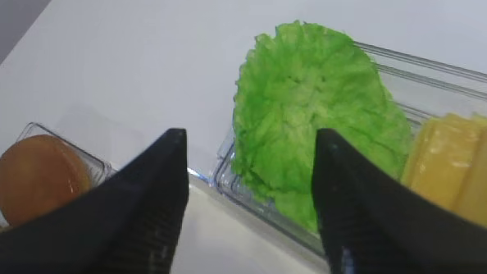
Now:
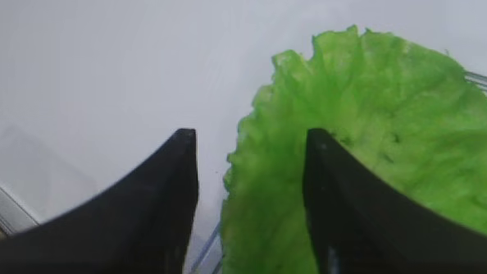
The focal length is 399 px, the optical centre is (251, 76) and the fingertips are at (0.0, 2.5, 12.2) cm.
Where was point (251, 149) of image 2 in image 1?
[246, 78]
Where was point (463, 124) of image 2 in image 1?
[356, 68]
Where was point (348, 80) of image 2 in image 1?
[295, 48]
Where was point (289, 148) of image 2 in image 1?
[265, 81]
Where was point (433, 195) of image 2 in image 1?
[344, 108]
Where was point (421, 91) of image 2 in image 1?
[333, 53]
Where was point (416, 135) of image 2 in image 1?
[332, 76]
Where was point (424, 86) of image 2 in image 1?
[335, 50]
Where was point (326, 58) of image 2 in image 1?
[283, 37]
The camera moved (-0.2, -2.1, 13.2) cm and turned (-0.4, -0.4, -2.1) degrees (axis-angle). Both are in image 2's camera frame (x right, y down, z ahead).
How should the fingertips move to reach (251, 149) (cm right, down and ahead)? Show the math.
In image 1: (246, 78)
Lens distortion: small
With the camera's turn undone = (246, 78) rotated by (0.4, 0.4, 2.1) degrees = (249, 75)
Shift in y = 75 - 149 = -74 px
Pixels from centre = 75 - 76 = -1 px
Depth = (focal length · move down - pixels from centre · move ahead) / shift = (399 · (-2.1) - (-1) · 13.2) / (-74) = (-837.9 - (-13.2)) / (-74) = -824.7 / (-74) = 11.1 cm
Right of the camera = (x - centre x) · depth / focal length = (251 - 251) · 11.1 / 399 = 0.0 cm
Down from the camera = (y - centre y) · depth / focal length = (149 - 76) · 11.1 / 399 = 2.0 cm
From the fingertips = (right, down, depth) - fingertips = (0.0, 2.0, 11.1) - (0.0, 2.5, 12.2) = (0.0, -0.5, -1.1) cm
If I closed now, would that point be between the fingertips? yes
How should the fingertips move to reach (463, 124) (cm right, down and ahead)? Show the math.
In image 1: (356, 68)
Lens distortion: small
With the camera's turn undone = (356, 68) rotated by (0.4, 0.4, 2.1) degrees = (359, 69)
Shift in x = 359 - 463 = -104 px
Pixels from centre = 359 - 251 = 108 px
Depth = (focal length · move right - pixels from centre · move ahead) / shift = (399 · (-0.2) - 108 · 13.2) / (-104) = (-79.8 - 1425.6) / (-104) = -1505.4 / (-104) = 14.5 cm
Right of the camera = (x - centre x) · depth / focal length = (463 - 251) · 14.5 / 399 = 7.7 cm
Down from the camera = (y - centre y) · depth / focal length = (124 - 76) · 14.5 / 399 = 1.7 cm
From the fingertips = (right, down, depth) - fingertips = (7.7, 1.7, 14.5) - (0.0, 2.5, 12.2) = (7.7, -0.8, 2.3) cm
If I closed now, would that point be between the fingertips? no
